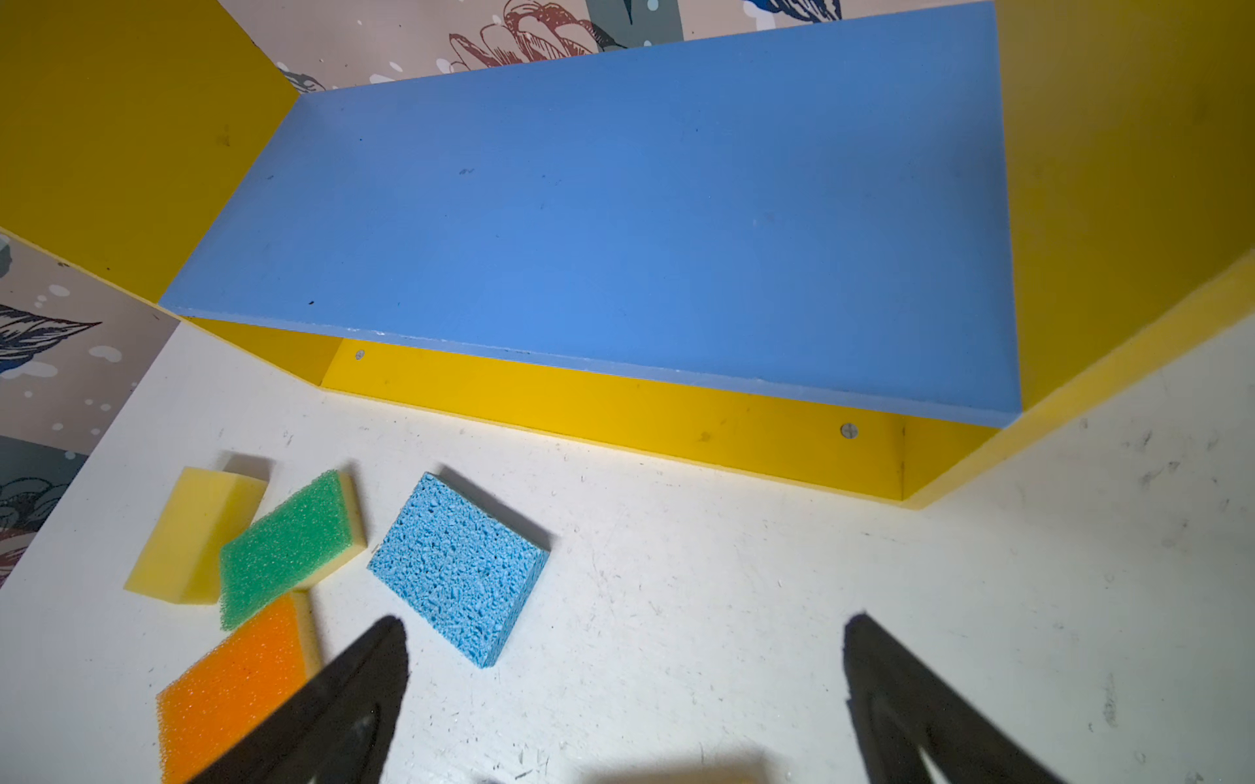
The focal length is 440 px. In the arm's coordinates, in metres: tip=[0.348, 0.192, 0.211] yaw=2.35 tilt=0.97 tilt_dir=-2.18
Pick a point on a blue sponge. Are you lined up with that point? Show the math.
Blue sponge: pixel (451, 559)
Spot straight below the gripper: (706, 630)
Gap right in the image ~ -0.176 m
Gap up in the image ~ 0.043 m
Image right, in the arm's axes = (cos(yaw), sin(yaw)) = (cos(2.35), sin(2.35)) = (-0.703, 0.711)
Image up, in the arm's axes = (-sin(yaw), cos(yaw)) = (-0.711, -0.703)
Move = gap right * image right + gap up * image up = -0.176 * (-0.703, 0.711) + 0.043 * (-0.711, -0.703) = (0.093, -0.155) m
Goal = tip + move = (0.348, 0.192) + (0.093, -0.155) = (0.441, 0.037) m
Distance to move = sqrt(0.093**2 + (-0.155)**2) = 0.181 m
Lined up (within 0.02 m)? 0.181 >= 0.02, so no
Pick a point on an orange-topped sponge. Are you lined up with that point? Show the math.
Orange-topped sponge: pixel (263, 662)
Spot straight below the gripper: (706, 630)
Gap right in the image ~ -0.315 m
Gap up in the image ~ -0.018 m
Image right, in the arm's axes = (cos(yaw), sin(yaw)) = (cos(2.35), sin(2.35)) = (-0.703, 0.711)
Image up, in the arm's axes = (-sin(yaw), cos(yaw)) = (-0.711, -0.703)
Move = gap right * image right + gap up * image up = -0.315 * (-0.703, 0.711) + (-0.018) * (-0.711, -0.703) = (0.234, -0.211) m
Goal = tip + move = (0.348, 0.192) + (0.234, -0.211) = (0.582, -0.019) m
Distance to move = sqrt(0.234**2 + (-0.211)**2) = 0.315 m
Lined up (within 0.02 m)? 0.315 >= 0.02, so no
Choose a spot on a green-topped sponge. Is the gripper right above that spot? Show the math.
Green-topped sponge: pixel (307, 537)
Spot straight below the gripper: (706, 630)
Gap right in the image ~ -0.305 m
Gap up in the image ~ 0.062 m
Image right, in the arm's axes = (cos(yaw), sin(yaw)) = (cos(2.35), sin(2.35)) = (-0.703, 0.711)
Image up, in the arm's axes = (-sin(yaw), cos(yaw)) = (-0.711, -0.703)
Move = gap right * image right + gap up * image up = -0.305 * (-0.703, 0.711) + 0.062 * (-0.711, -0.703) = (0.170, -0.260) m
Goal = tip + move = (0.348, 0.192) + (0.170, -0.260) = (0.518, -0.068) m
Distance to move = sqrt(0.170**2 + (-0.260)**2) = 0.311 m
Lined up (within 0.02 m)? 0.311 >= 0.02, so no
